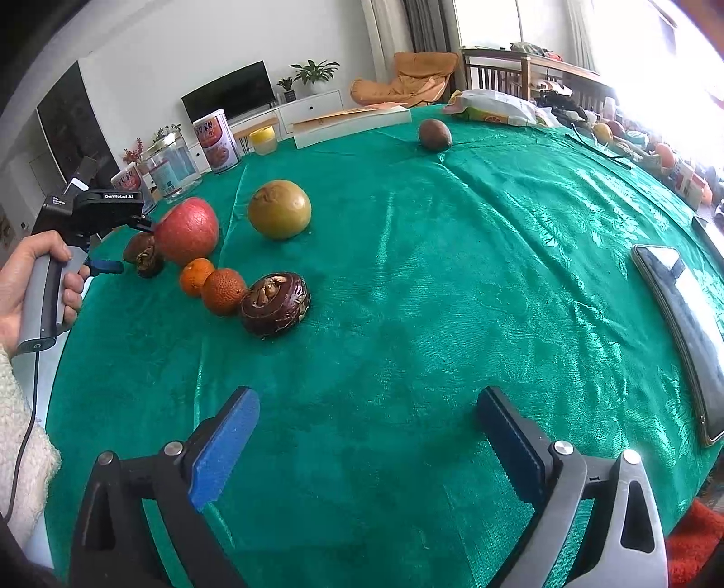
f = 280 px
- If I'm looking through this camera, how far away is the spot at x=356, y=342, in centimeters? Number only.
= 14.8
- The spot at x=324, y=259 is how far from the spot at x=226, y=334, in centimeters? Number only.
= 8.6
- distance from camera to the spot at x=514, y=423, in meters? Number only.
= 0.081
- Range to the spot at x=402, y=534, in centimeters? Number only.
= 8.5
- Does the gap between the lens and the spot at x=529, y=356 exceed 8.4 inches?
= no
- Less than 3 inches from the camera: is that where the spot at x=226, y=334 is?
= no
